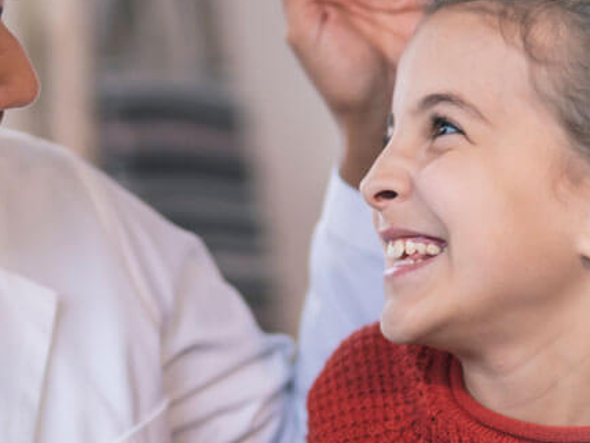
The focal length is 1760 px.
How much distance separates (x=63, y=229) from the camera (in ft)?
4.27

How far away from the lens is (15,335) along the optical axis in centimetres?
121

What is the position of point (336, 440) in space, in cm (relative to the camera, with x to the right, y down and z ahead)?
(3, 14, 109)

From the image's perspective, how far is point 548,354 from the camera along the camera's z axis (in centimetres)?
100

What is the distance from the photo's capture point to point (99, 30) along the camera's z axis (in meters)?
2.96

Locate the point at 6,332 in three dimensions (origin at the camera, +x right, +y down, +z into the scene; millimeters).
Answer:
(-194, 75, 1211)

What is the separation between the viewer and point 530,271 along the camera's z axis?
0.98 meters

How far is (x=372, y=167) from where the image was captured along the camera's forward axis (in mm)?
1123

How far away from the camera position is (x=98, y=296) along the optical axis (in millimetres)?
1277

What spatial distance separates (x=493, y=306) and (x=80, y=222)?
0.43 m

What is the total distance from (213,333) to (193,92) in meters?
1.68

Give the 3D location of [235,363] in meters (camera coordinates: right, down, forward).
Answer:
(-0.04, 0.11, 1.37)

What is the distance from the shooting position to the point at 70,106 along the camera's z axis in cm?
290

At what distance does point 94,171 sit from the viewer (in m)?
1.38
